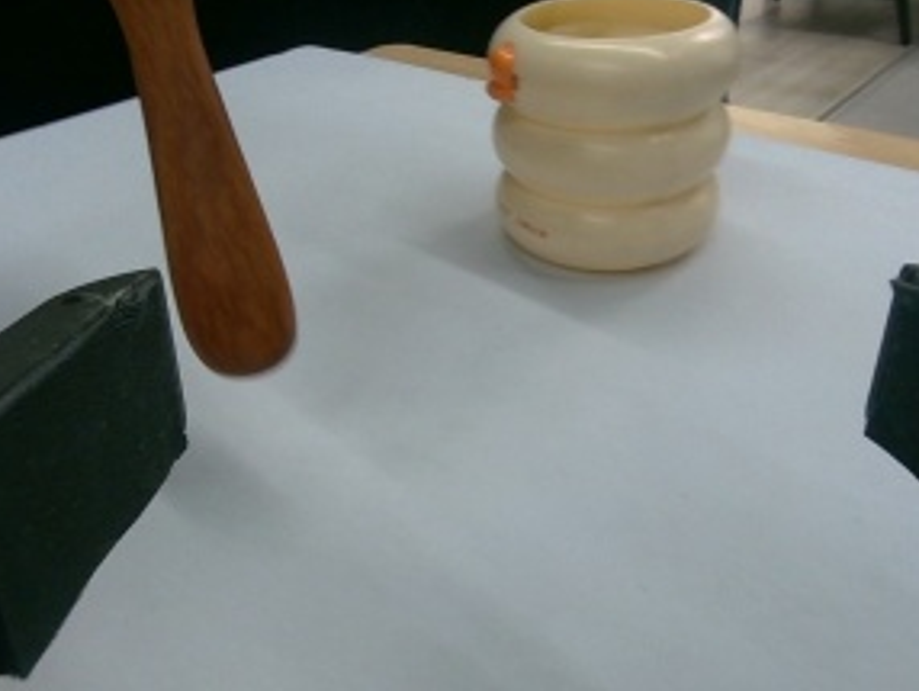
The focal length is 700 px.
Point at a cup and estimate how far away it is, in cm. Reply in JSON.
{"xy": [615, 62], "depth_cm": 25.4}
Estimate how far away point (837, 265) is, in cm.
30.6
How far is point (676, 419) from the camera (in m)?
0.235
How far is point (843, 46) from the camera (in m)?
2.956
